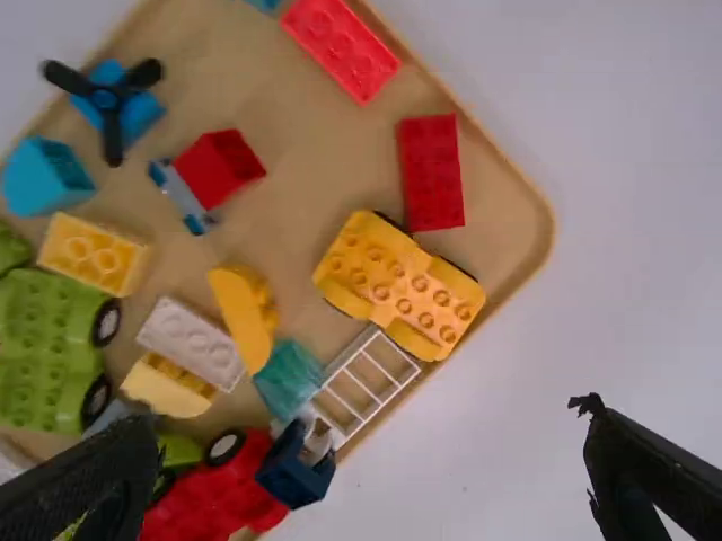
- 40 cm: is the yellow brick seen at (94, 254) farther than that from the camera?
= Nope
- distance from camera to the point at (112, 306) (centimeters)?
= 25.7
- closest to cam between the point at (616, 370) and the yellow curved block seen at (244, 316)?
= yellow curved block seen at (244, 316)
- If I'm looking through this camera, how far away is the propeller block seen at (117, 100) (centimeters)?
= 22.8
- Length of the straight line joining the pale yellow block seen at (170, 384) and the yellow curved block seen at (244, 316) (centimeters)?
= 5.8
- The pale yellow block seen at (170, 384) vs the point at (704, 475), which is nearer the lens?
= point at (704, 475)
